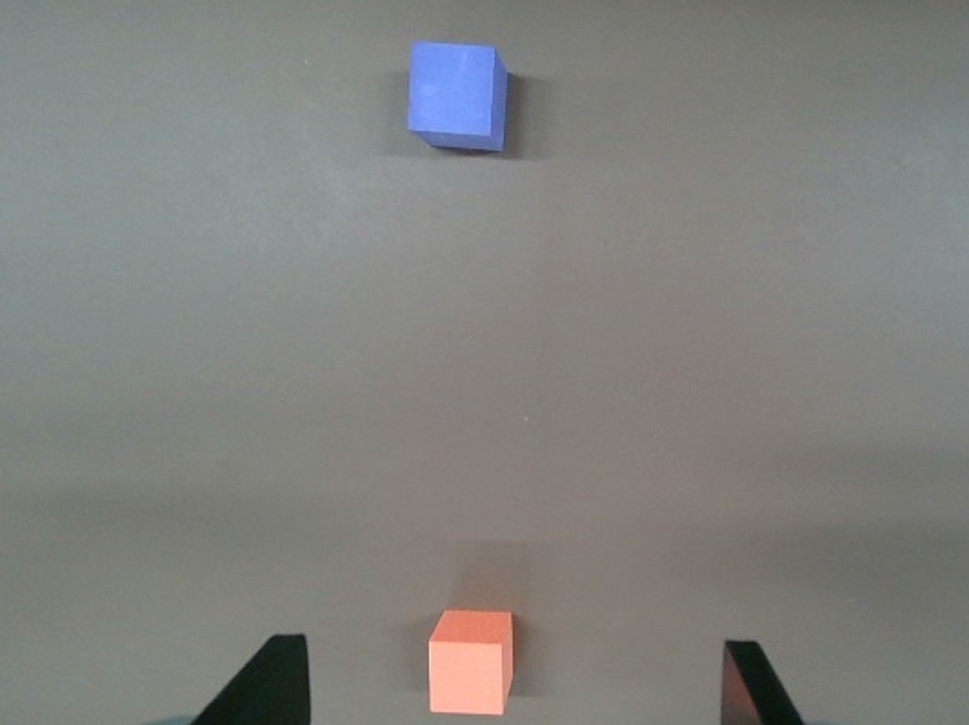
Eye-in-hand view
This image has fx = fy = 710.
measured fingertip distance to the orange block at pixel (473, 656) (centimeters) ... 43.6
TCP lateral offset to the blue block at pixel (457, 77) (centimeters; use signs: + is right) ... -6.3
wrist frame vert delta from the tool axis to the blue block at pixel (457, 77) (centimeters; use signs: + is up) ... +24.4
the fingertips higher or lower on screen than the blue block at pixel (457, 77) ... lower
